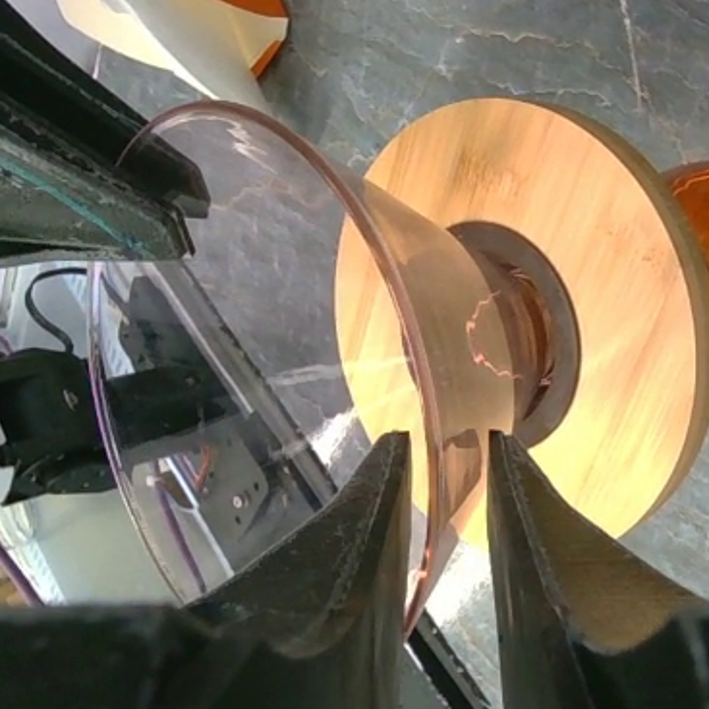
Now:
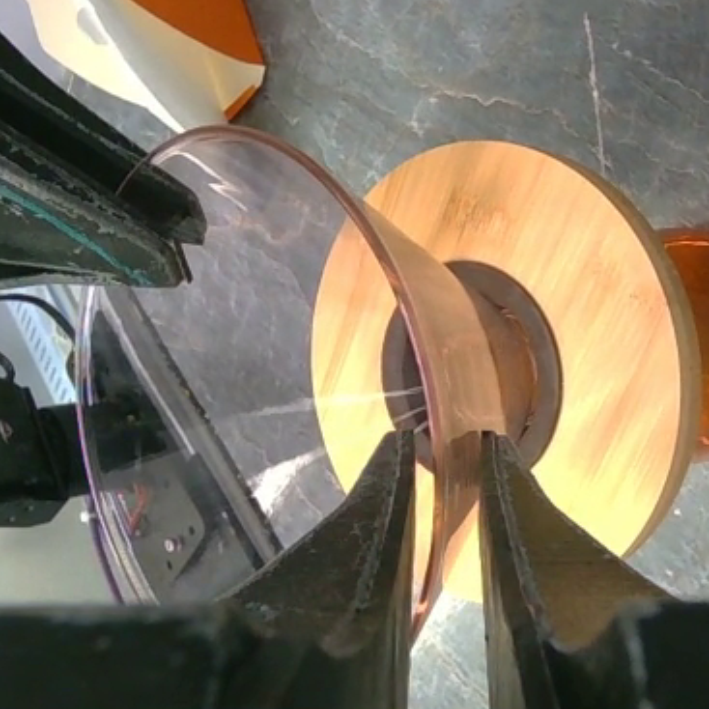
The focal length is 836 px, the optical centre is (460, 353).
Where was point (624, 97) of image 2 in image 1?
[658, 22]
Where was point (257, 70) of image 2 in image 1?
[281, 23]
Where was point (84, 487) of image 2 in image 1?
[150, 451]
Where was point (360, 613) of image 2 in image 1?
on the gripper
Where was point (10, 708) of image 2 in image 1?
on the gripper
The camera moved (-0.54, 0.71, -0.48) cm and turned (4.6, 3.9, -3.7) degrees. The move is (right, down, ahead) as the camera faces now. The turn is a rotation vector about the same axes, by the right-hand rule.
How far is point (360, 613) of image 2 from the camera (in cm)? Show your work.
In image 1: it moves with the camera, so can't triangulate
Depth by eye ~ 7.5 cm
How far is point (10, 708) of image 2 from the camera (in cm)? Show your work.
In image 1: it moves with the camera, so can't triangulate
Depth by eye ~ 3.2 cm
